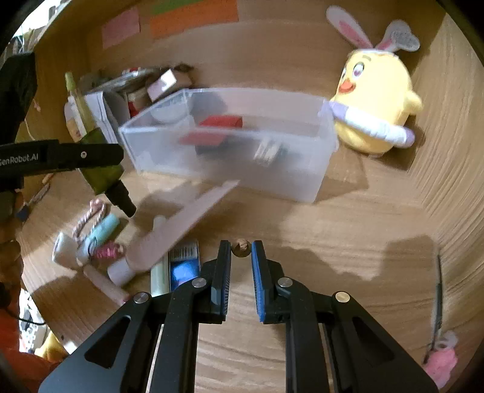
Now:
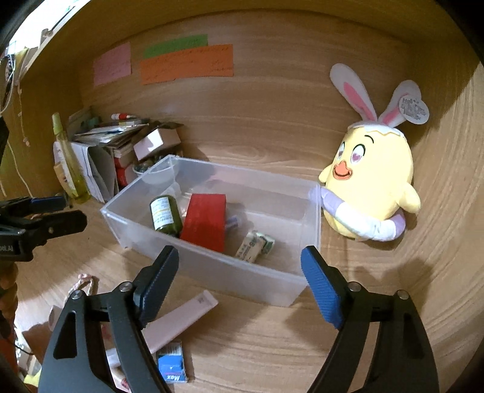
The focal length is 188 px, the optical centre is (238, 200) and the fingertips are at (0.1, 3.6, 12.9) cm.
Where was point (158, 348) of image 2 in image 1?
[171, 245]
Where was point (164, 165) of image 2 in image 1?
[178, 100]
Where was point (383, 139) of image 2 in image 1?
[379, 58]
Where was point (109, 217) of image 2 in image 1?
[128, 134]
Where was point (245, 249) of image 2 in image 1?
[263, 152]
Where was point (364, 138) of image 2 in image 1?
[362, 58]
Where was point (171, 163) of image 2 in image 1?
[184, 99]
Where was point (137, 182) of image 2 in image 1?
[154, 108]
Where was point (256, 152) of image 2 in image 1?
[265, 86]
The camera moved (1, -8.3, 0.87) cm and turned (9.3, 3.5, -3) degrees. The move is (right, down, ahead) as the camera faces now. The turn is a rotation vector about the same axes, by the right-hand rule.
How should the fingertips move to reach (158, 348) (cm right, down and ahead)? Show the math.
Same point in image 1: (171, 245)
Lens distortion: too large to triangulate
Estimated depth ≈ 12.2 cm
Right of the camera ≈ -7.5 cm
Down from the camera ≈ 13.9 cm
Offset = (right, down, depth) - fingertips = (-7.5, 13.9, 12.2) - (0.1, 3.6, 12.9) = (-7.6, 10.3, -0.7) cm
Is that point where the fingertips would close? no
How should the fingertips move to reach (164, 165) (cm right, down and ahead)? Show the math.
Same point in image 1: (178, 100)
Lens distortion: too large to triangulate
Estimated depth ≈ 30.2 cm
Right of the camera ≈ -12.8 cm
Down from the camera ≈ -6.1 cm
Offset = (right, down, depth) - fingertips = (-12.8, -6.1, 30.2) - (0.1, 3.6, 12.9) = (-12.9, -9.7, 17.3) cm
Is that point where the fingertips would close? no
